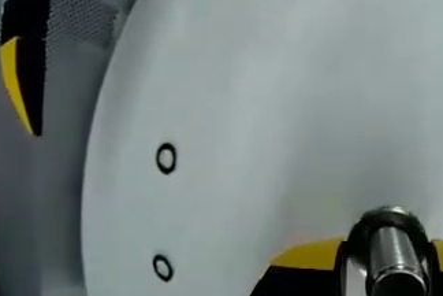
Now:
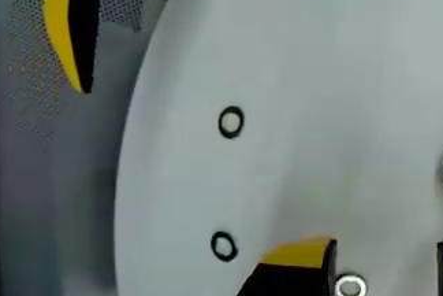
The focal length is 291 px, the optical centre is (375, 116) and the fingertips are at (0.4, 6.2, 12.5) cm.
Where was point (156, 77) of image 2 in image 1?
[114, 102]
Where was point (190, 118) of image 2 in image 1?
[133, 151]
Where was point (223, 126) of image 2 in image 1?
[160, 162]
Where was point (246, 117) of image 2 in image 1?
[179, 154]
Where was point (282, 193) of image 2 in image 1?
[212, 224]
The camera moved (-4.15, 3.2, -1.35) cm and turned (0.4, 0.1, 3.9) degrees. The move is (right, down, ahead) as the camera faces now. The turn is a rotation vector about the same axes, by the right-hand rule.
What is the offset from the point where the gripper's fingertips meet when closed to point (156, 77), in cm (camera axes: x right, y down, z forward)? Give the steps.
Match in image 1: (114, 102)
Lens distortion: too large to triangulate
Depth ≈ 16.5 cm
Right of the camera ≈ -15.8 cm
Down from the camera ≈ -2.8 cm
From the fingertips = (right, down, depth) - fingertips = (-15.8, -2.8, 16.5) - (0.4, 6.2, 12.5) = (-16.2, -9.0, 4.0) cm
Between the fingers? no
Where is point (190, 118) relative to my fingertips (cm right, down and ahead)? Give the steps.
Match in image 1: (133, 151)
Lens distortion: too large to triangulate
Depth ≈ 16.0 cm
Right of the camera ≈ -11.9 cm
Down from the camera ≈ 0.2 cm
From the fingertips = (right, down, depth) - fingertips = (-11.9, 0.2, 16.0) - (0.4, 6.2, 12.5) = (-12.3, -6.0, 3.5) cm
Between the fingers? no
